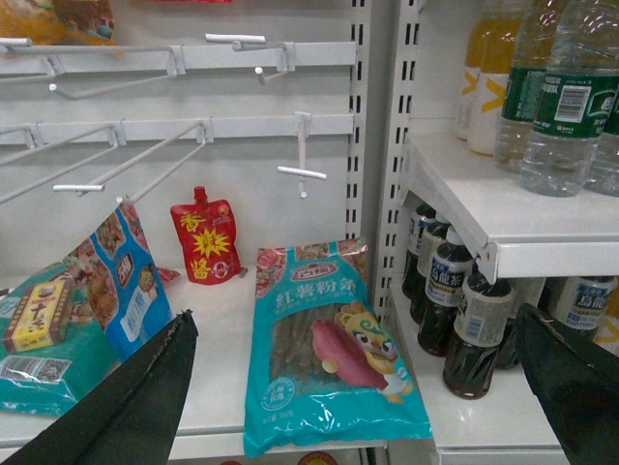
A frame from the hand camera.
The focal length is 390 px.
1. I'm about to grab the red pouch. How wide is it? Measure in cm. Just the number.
9.5
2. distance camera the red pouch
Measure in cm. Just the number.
65.4
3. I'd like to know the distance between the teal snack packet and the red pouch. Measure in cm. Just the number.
28.8
